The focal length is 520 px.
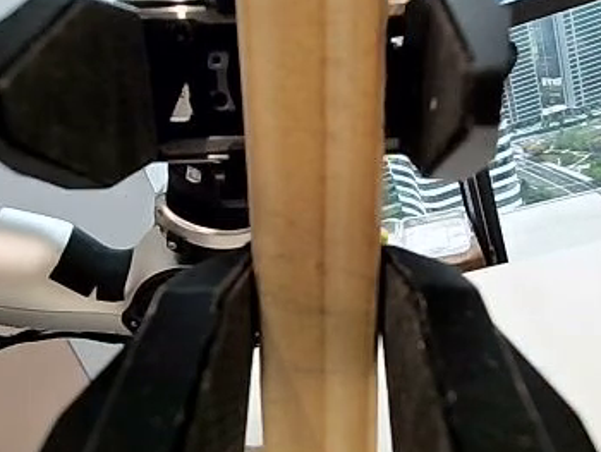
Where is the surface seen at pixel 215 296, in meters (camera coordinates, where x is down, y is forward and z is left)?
(0.011, 0.079, 0.013)

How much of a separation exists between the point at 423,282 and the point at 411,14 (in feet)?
0.200

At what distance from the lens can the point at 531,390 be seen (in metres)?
0.062

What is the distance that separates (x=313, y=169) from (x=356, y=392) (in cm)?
4.3

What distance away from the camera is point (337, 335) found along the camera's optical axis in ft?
0.305

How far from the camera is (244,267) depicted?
9.5 cm

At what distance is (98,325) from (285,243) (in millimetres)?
239

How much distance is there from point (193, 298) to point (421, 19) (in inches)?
2.82

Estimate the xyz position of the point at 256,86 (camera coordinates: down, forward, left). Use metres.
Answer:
(-0.022, 0.084, 0.007)

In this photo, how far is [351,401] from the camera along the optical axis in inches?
3.83

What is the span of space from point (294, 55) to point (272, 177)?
0.064 feet

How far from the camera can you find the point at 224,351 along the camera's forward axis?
7.3 cm

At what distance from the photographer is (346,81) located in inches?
3.20

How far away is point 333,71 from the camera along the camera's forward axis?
3.18 inches

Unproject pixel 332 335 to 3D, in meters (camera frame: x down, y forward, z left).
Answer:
(0.020, 0.093, -0.006)

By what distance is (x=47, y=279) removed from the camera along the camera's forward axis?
0.297 metres

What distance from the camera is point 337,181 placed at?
8.5cm
